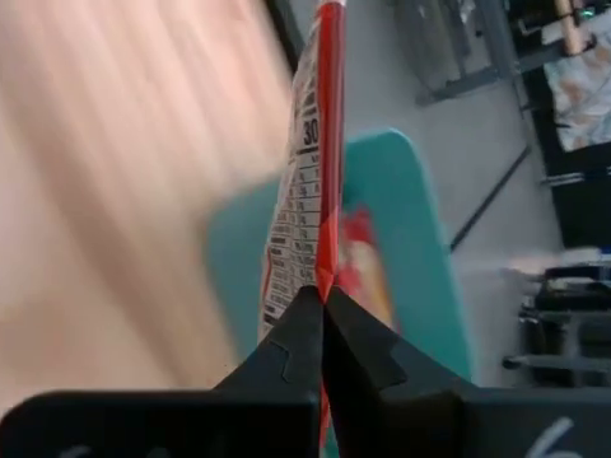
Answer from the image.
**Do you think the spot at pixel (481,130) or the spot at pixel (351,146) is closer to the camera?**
the spot at pixel (351,146)

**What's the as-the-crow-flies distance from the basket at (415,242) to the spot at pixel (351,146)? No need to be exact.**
roughly 11 centimetres

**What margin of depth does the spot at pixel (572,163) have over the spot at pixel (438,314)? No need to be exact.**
The gap is 385 centimetres.

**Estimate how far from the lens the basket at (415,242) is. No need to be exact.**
39 centimetres, roughly.

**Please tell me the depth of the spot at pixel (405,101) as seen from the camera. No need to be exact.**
Its depth is about 248 centimetres.

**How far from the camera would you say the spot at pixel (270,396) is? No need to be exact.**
It's about 3 centimetres away.

